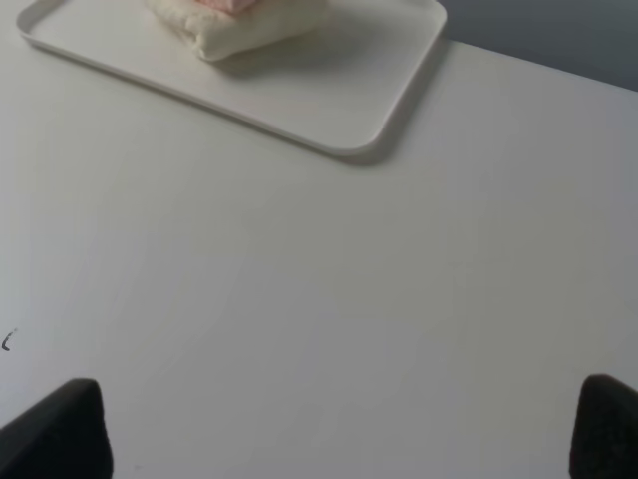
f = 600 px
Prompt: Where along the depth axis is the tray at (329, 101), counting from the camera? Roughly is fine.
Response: 0.56 m

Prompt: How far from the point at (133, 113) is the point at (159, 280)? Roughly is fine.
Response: 0.18 m

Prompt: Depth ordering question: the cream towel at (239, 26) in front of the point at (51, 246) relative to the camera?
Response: no

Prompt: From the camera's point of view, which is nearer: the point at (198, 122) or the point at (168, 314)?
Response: the point at (168, 314)

